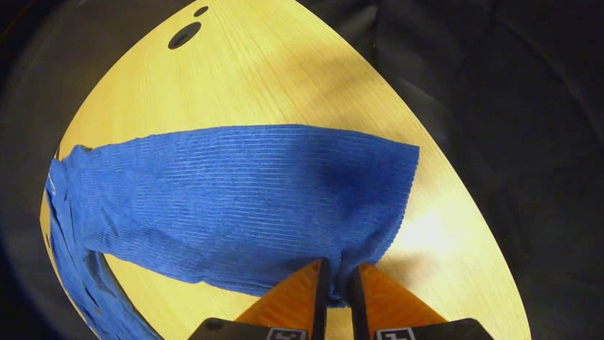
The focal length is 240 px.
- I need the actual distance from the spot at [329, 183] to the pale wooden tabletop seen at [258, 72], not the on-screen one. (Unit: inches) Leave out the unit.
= 5.1
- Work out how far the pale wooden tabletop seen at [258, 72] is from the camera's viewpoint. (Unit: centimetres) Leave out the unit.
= 18.8
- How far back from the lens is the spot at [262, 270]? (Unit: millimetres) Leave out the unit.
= 139
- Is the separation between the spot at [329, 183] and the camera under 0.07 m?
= no
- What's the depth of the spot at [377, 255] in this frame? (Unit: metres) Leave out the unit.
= 0.127
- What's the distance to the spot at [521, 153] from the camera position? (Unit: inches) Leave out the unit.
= 11.7
